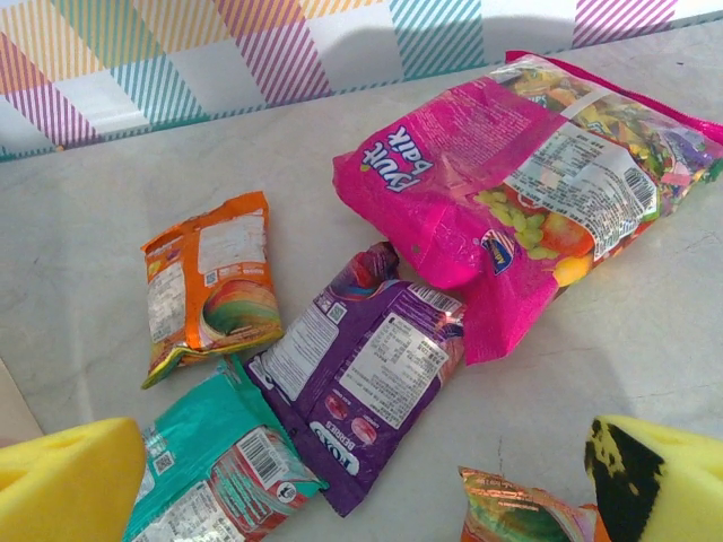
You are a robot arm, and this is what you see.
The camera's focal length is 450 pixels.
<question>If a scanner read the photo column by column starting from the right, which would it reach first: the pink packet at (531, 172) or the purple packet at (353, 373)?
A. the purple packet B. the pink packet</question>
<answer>B.</answer>
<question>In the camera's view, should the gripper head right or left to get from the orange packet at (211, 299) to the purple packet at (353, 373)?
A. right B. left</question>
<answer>A.</answer>
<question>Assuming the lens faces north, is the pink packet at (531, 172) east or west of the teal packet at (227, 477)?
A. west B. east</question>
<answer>B.</answer>
